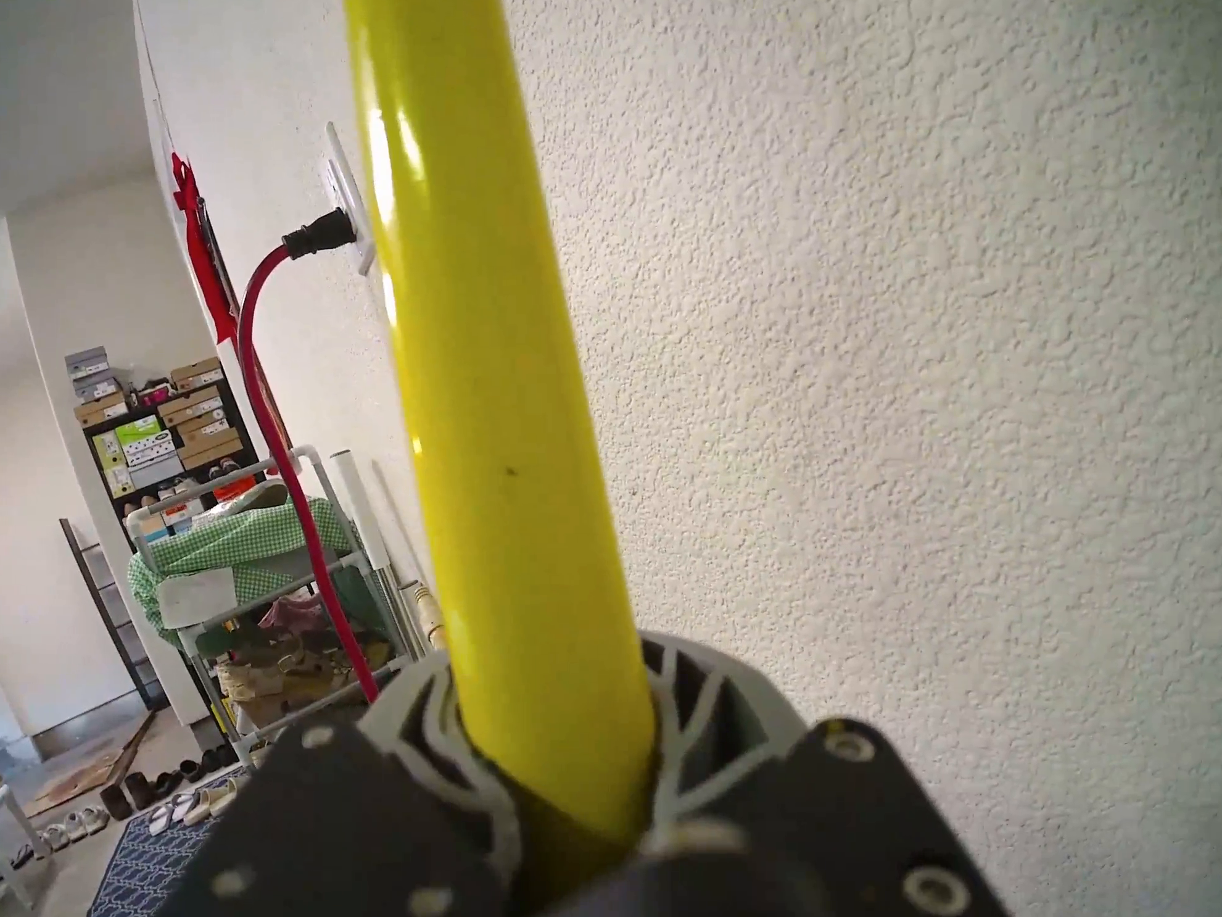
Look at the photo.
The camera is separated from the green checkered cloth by 81.5 centimetres.
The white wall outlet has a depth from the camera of 48.6 centimetres.
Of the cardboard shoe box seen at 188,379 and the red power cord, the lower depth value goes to the red power cord.
